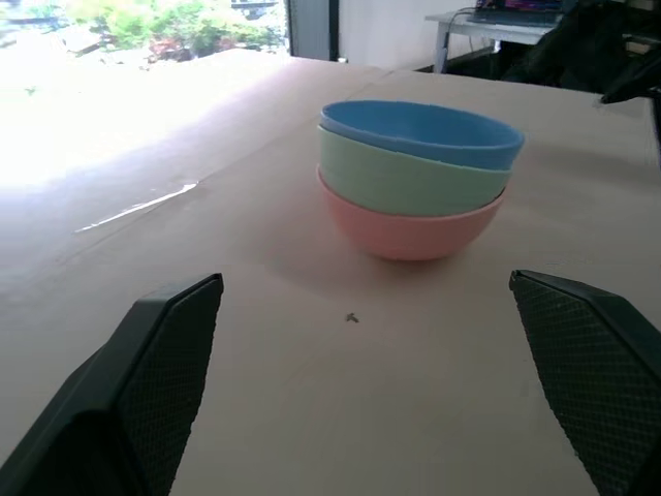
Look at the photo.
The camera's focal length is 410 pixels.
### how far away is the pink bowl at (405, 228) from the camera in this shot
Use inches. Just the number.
9.6

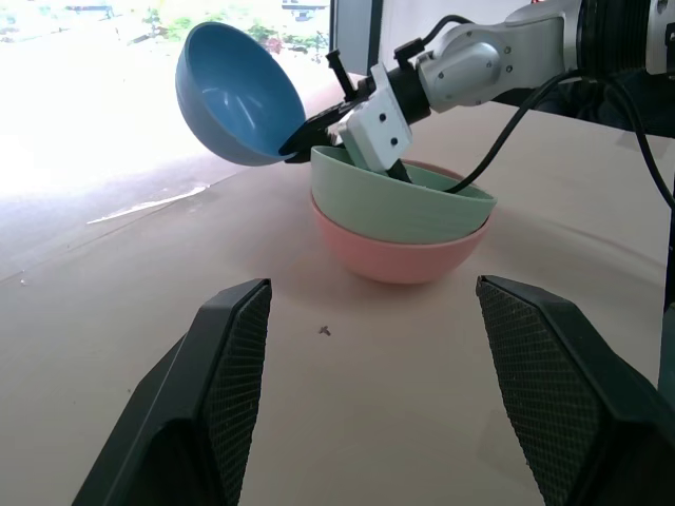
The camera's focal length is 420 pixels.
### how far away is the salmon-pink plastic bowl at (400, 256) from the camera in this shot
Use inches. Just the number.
10.3

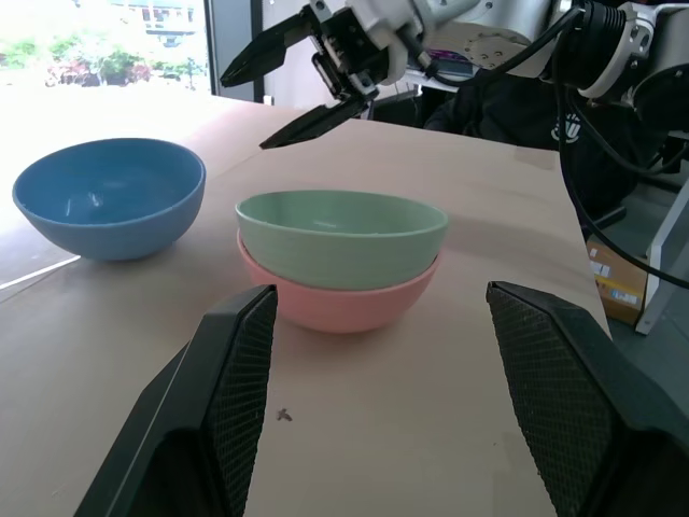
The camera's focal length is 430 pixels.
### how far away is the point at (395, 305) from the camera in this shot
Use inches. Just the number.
9.7

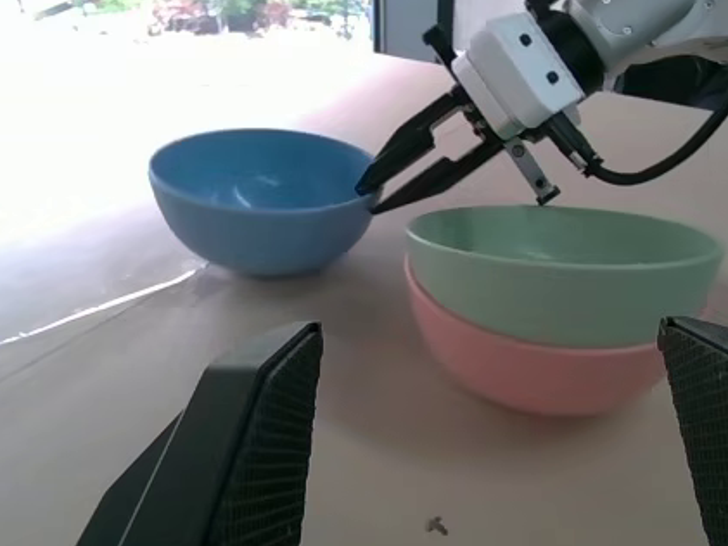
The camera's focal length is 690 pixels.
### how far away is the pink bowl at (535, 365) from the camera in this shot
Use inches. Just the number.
9.9

